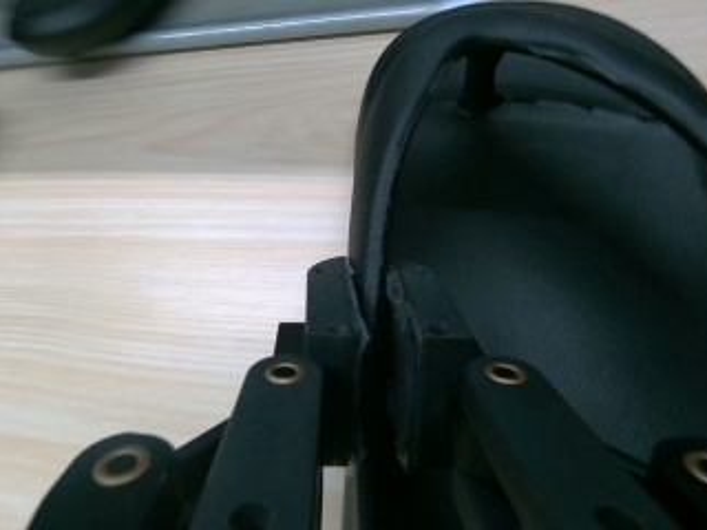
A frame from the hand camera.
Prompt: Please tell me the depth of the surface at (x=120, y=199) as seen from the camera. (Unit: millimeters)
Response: 204 mm.

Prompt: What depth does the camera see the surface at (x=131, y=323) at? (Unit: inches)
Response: 6.5 in.

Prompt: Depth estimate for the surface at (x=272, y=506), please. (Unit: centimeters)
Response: 4.7 cm.

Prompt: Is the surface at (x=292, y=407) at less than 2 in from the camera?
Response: No.

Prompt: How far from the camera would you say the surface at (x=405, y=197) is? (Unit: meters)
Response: 0.176 m.

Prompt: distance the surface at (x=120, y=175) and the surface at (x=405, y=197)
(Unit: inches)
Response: 5.2 in.

